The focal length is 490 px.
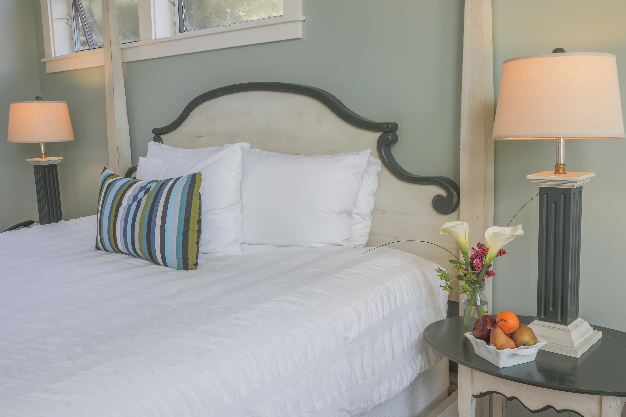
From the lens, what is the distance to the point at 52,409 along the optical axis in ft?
2.53

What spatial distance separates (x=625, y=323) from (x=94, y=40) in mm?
3319

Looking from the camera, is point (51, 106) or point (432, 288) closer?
point (432, 288)

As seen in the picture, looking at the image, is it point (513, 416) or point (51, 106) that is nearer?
point (513, 416)

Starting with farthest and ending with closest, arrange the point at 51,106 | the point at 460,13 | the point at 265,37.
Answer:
the point at 51,106 → the point at 265,37 → the point at 460,13

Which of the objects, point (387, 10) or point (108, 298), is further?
point (387, 10)

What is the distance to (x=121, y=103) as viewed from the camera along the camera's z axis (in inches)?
112

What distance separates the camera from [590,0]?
1.48 meters

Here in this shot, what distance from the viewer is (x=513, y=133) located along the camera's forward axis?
124 centimetres

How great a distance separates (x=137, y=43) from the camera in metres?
2.75

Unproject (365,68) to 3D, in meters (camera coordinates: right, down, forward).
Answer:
(0.22, -0.57, 1.98)

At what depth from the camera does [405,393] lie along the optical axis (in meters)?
1.56

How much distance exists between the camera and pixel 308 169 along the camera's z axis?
1792 millimetres

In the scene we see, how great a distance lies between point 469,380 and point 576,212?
20.4 inches

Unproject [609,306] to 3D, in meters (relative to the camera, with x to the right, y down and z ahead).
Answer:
(0.93, 0.31, 1.52)

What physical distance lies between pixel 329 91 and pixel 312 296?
1101mm

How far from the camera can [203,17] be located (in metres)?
2.61

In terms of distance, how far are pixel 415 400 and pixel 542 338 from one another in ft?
1.71

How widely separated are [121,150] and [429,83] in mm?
1875

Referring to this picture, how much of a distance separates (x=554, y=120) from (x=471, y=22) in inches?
24.8

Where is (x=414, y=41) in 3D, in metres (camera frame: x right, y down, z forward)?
(0.39, -0.63, 1.84)

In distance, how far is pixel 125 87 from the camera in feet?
9.53

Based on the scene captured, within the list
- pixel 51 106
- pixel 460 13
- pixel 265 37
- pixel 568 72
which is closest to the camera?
pixel 568 72
